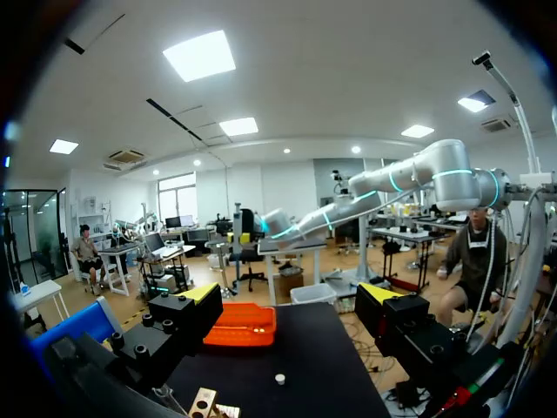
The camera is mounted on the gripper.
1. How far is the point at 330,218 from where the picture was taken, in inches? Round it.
The depth is 29 in.
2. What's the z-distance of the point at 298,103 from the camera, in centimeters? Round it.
It's roughly 234 cm from the lens.
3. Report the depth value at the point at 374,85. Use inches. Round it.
69 in from the camera.
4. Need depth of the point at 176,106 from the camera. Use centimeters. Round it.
Roughly 180 cm.
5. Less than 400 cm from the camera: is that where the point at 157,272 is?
Yes.
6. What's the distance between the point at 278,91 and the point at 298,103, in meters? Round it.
0.47 m or so.
